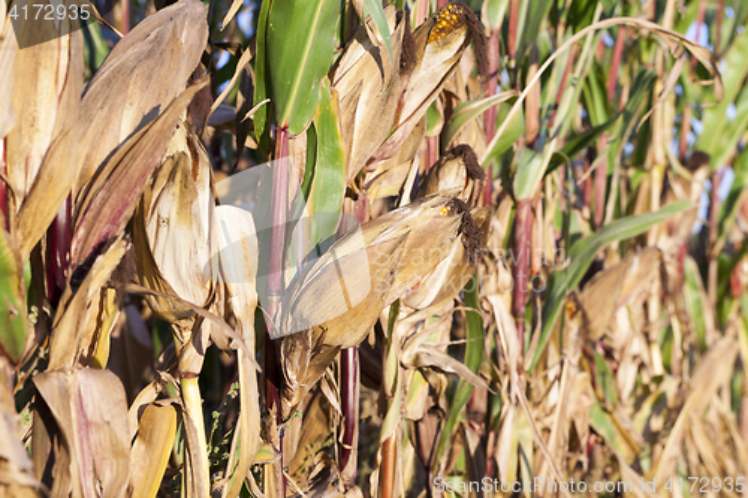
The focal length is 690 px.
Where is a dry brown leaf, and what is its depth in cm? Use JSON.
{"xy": [126, 181], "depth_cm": 57.8}
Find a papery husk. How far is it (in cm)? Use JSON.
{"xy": [361, 286], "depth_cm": 63.5}
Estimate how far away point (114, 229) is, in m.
0.586
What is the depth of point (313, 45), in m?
0.640
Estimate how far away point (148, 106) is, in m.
0.595
